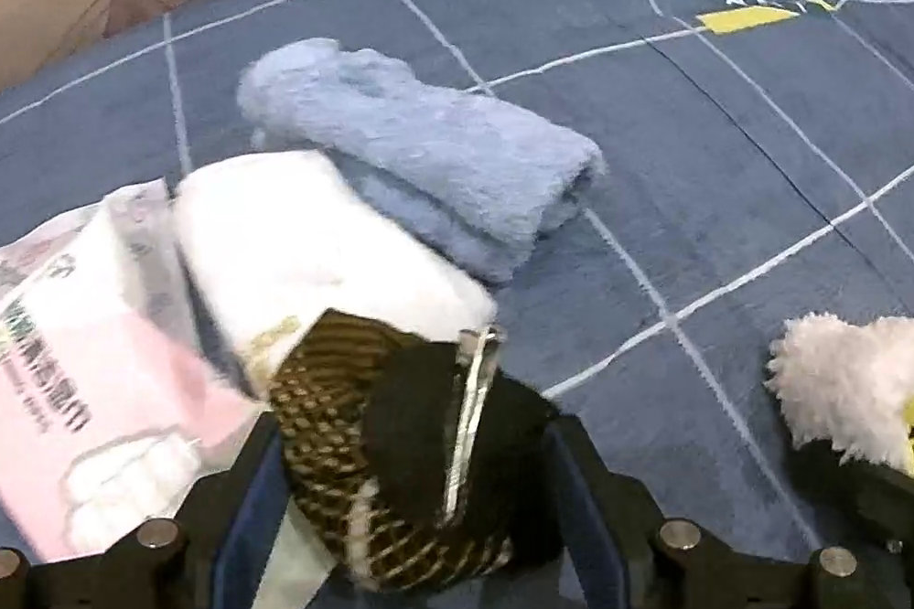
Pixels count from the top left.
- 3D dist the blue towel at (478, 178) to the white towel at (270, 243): 2 in
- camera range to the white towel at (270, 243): 6 in
